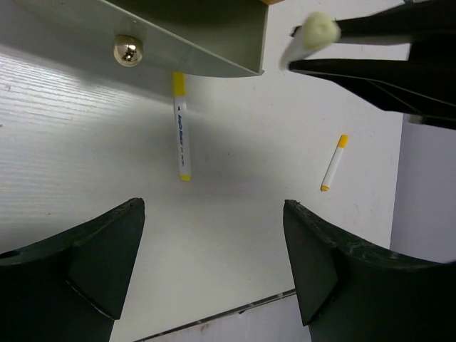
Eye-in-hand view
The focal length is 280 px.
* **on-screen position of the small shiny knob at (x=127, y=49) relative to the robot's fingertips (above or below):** above
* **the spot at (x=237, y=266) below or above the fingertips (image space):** below
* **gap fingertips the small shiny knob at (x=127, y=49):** 13 centimetres
